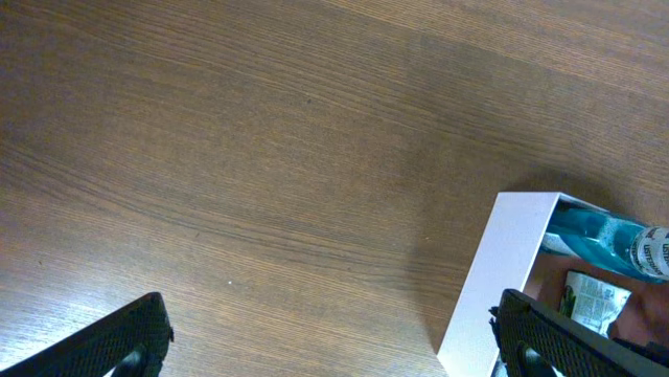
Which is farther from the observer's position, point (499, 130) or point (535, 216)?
point (499, 130)

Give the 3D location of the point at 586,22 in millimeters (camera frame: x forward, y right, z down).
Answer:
(376, 281, -186)

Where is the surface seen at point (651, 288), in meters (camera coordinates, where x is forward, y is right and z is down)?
(0.369, 0.347, 0.109)

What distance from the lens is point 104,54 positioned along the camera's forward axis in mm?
352

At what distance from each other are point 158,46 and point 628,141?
0.523 metres

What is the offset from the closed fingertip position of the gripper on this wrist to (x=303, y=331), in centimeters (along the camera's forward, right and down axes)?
(26.0, -3.3, 11.5)

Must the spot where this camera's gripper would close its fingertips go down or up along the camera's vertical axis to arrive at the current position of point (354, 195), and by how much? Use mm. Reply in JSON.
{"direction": "up", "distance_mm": 27}

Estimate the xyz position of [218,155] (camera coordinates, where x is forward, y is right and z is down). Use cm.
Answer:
(35.5, -12.2, -3.5)

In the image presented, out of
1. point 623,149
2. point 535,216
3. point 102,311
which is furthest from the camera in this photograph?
point 623,149

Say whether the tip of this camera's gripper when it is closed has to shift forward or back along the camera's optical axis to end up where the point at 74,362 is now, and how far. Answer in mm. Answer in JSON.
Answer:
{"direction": "back", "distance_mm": 33}

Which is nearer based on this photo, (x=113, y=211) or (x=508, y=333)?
(x=508, y=333)

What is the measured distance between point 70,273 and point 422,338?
373 millimetres

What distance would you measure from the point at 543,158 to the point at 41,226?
0.536 metres

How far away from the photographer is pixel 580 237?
24.5 centimetres

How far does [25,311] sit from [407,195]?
411mm

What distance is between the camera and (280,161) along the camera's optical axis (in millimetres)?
357

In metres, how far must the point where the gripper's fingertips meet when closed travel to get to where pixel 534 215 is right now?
0.259

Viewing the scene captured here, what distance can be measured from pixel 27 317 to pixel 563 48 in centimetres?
63.8

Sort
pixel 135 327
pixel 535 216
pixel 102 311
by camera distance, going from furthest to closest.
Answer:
pixel 102 311 → pixel 535 216 → pixel 135 327

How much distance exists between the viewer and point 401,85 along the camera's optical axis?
36.5cm

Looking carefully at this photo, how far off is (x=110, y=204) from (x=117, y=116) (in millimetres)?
92

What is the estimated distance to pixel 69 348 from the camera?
0.210 ft

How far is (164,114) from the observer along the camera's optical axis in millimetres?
353

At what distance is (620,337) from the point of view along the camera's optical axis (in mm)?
366

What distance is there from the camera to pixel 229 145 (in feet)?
1.166

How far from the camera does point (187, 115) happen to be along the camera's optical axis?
35.4 centimetres

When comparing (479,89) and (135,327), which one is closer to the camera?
(135,327)
